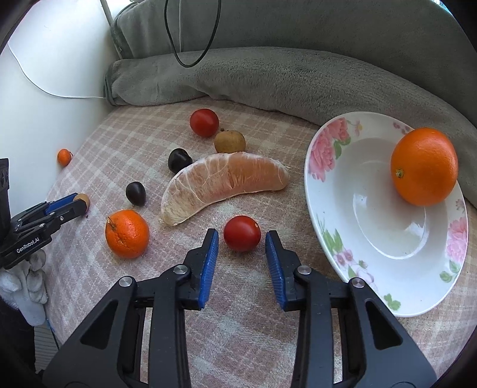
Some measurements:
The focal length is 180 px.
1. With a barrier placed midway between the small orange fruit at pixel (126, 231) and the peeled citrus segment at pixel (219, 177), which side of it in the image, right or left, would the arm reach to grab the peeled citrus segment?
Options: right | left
right
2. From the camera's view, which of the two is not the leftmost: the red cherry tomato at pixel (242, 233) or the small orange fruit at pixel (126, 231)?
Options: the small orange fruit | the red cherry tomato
the red cherry tomato
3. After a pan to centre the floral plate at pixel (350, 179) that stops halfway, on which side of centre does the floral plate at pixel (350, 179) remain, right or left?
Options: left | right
right
